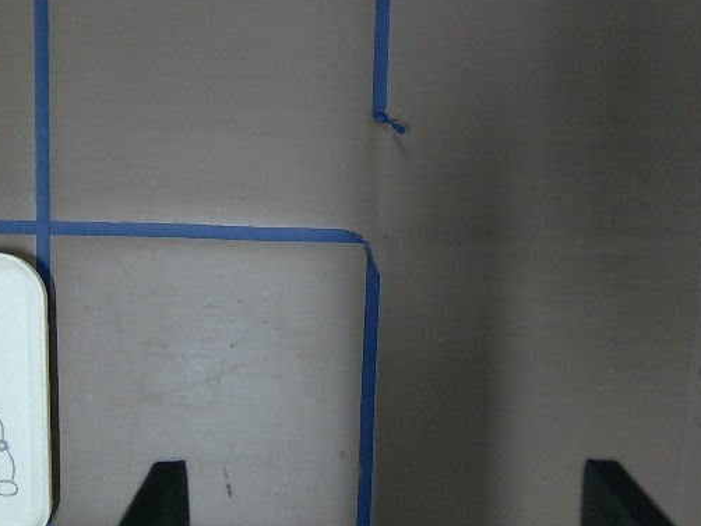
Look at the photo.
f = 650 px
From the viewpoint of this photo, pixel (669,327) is 478 millimeters away.
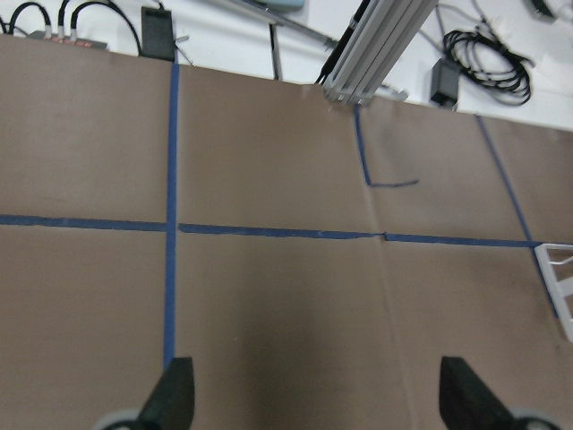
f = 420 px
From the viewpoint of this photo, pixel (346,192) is 522 millimeters away.
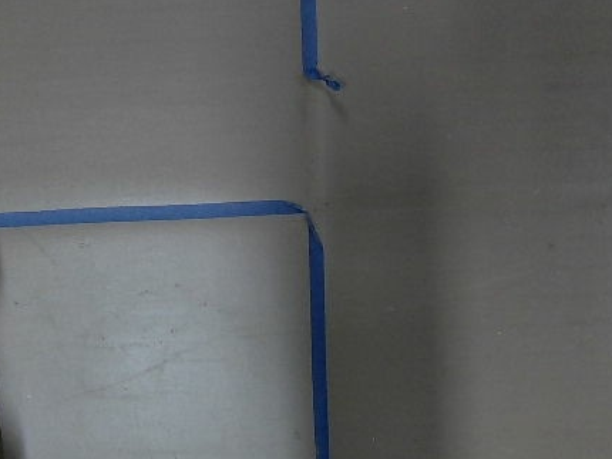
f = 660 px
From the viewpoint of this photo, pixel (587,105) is 448 millimeters away.
